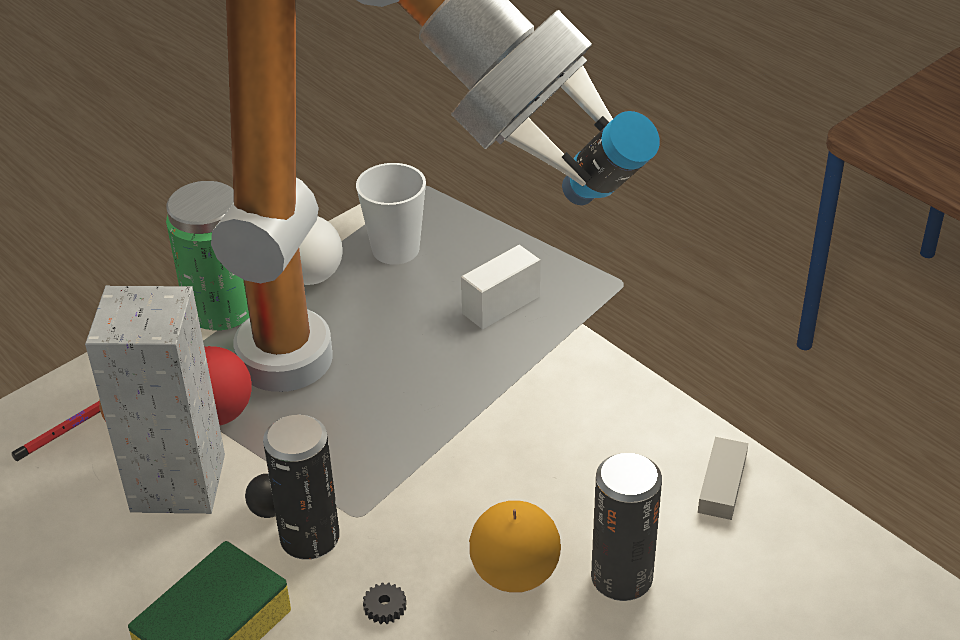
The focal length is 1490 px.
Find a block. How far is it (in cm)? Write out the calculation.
Position in the image: (500, 286)
Opposite edges: (462, 308), (539, 265)
Size in the image = sqrt((539 - 462)^2 + (308 - 265)^2) = 88 px
True size: about 9.1 cm
Distance from the camera = focal length * true size / size in the image = 1490 * 9.1 / 88 = 154.1 cm
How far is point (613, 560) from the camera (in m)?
1.228
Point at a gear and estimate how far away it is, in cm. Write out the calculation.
Position in the image: (387, 609)
Opposite edges: (363, 606), (405, 600)
Size in the image = sqrt((405 - 363)^2 + (606 - 600)^2) = 42 px
True size: about 3.6 cm
Distance from the camera = focal length * true size / size in the image = 1490 * 3.6 / 42 = 127.7 cm
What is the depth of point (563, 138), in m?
3.218
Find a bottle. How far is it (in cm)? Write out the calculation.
Position in the image: (613, 157)
Opposite edges: (590, 141), (627, 178)
Size in the image = sqrt((627 - 590)^2 + (178 - 141)^2) = 52 px
True size: about 4.2 cm
Distance from the camera = focal length * true size / size in the image = 1490 * 4.2 / 52 = 120.3 cm
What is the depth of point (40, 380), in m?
1.481
